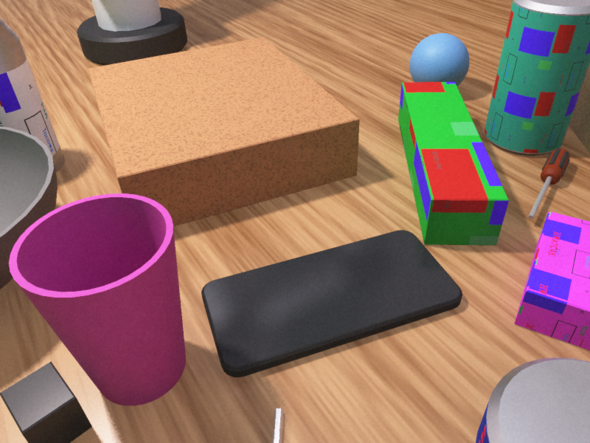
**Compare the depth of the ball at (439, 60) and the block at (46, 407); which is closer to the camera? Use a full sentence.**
Comparing the ball at (439, 60) and the block at (46, 407), the smaller distance from the camera belongs to the block.

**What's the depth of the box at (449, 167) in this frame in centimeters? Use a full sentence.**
The image puts the box at (449, 167) at a depth of 34.9 centimetres.

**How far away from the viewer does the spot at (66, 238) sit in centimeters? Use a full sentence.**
The distance from the camera to the spot at (66, 238) is 24.4 centimetres.

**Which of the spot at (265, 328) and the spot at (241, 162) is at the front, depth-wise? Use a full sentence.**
From the camera's viewpoint, the closer of the spot at (265, 328) and the spot at (241, 162) is the spot at (265, 328).

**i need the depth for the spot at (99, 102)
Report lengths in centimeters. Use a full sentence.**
The camera is separated from the spot at (99, 102) by 42.3 centimetres.

